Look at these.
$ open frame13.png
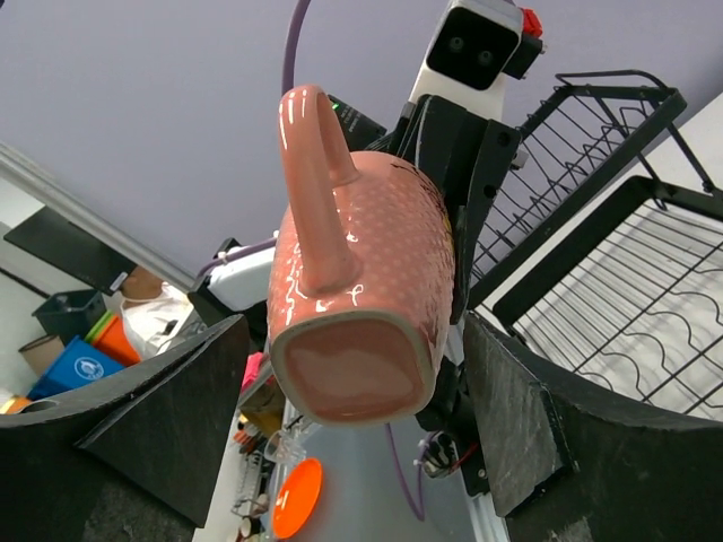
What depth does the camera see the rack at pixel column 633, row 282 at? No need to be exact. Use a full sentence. The rack at pixel column 633, row 282 has a depth from the camera of 594 millimetres.
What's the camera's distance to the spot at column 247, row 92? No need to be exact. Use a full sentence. From where the picture was taken, the spot at column 247, row 92 is about 701 millimetres away.
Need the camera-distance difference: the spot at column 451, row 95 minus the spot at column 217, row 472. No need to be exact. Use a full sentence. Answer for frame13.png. The offset in depth of the spot at column 451, row 95 relative to the spot at column 217, row 472 is 142 millimetres.
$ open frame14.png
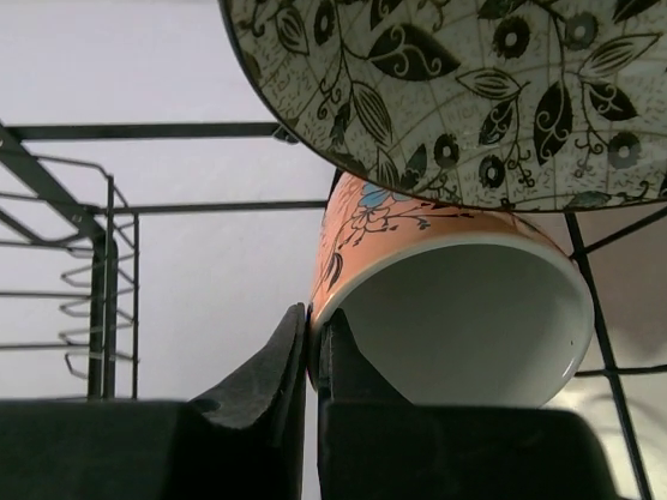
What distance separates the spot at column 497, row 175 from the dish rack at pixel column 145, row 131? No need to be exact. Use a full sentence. The vector from the spot at column 497, row 175 to the dish rack at pixel column 145, row 131 has a length of 177 millimetres.
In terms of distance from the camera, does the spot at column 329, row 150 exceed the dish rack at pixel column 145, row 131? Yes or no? no
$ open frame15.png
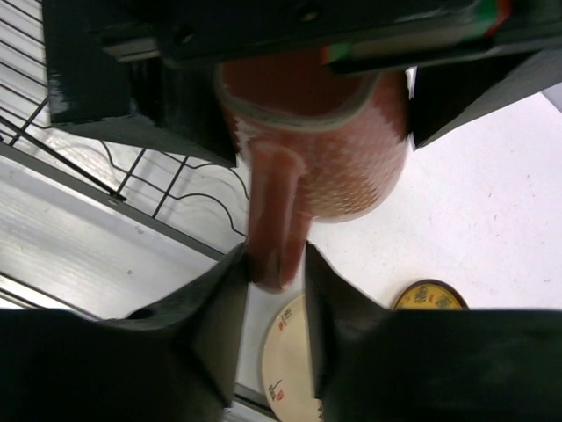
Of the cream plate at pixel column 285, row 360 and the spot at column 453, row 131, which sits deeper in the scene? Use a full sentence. Between the cream plate at pixel column 285, row 360 and the spot at column 453, row 131, the greater distance from the camera belongs to the spot at column 453, row 131.
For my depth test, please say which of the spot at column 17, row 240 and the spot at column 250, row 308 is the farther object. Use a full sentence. Looking at the spot at column 17, row 240 and the spot at column 250, row 308, the one further back is the spot at column 250, row 308.
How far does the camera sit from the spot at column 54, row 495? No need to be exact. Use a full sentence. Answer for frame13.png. Judging by eye, the spot at column 54, row 495 is 61 millimetres from the camera.
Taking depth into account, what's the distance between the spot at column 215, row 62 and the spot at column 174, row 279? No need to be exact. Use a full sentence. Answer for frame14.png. The distance from the spot at column 215, row 62 to the spot at column 174, row 279 is 281 millimetres.
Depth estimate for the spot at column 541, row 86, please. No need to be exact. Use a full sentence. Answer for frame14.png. The camera sees the spot at column 541, row 86 at a depth of 116 millimetres.
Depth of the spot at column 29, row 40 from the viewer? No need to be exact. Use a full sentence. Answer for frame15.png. The spot at column 29, row 40 sits 326 millimetres from the camera.
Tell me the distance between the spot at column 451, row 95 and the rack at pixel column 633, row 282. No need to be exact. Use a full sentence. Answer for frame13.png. The distance separating the spot at column 451, row 95 and the rack at pixel column 633, row 282 is roughly 468 millimetres.
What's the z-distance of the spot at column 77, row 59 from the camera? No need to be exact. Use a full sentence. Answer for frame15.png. The distance between the lens and the spot at column 77, row 59 is 77 millimetres.
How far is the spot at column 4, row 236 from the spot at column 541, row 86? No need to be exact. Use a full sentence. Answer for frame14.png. The real-world distance between the spot at column 4, row 236 and the spot at column 541, row 86 is approximately 566 millimetres.
